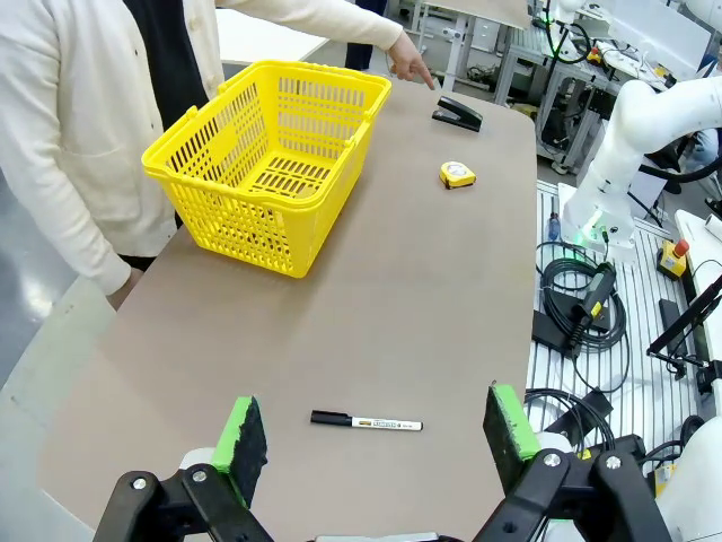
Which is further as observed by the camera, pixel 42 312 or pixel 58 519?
pixel 42 312

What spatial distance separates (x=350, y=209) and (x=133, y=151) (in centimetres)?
38.1

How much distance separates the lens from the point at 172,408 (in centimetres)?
46.8

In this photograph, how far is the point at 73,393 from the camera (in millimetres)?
456

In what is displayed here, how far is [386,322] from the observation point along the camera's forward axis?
573mm

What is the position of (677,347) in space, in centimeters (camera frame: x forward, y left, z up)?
(67.5, -67.9, -15.4)

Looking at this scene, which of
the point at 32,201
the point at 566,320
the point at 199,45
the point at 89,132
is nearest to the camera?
the point at 32,201

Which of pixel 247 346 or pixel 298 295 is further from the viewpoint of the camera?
pixel 298 295

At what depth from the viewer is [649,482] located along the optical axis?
528mm

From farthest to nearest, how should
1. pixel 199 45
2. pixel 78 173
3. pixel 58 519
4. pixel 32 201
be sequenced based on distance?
pixel 58 519
pixel 199 45
pixel 78 173
pixel 32 201

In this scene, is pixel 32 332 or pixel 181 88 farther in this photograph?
pixel 32 332

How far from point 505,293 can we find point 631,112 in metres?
0.480

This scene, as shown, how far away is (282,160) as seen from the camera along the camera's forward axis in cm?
77.0

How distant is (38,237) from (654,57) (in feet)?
11.762

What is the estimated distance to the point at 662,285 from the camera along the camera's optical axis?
85.4cm

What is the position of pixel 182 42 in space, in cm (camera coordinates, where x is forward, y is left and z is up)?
(55.1, 29.1, 38.2)

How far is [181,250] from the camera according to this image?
62.1cm

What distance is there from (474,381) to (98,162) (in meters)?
0.643

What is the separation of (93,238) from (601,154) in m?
1.024

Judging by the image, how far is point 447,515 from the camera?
16.32 inches

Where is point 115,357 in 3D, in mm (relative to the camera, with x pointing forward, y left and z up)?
(499, 345, -117)

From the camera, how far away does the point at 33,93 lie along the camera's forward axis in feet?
1.219

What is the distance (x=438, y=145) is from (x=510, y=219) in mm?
248
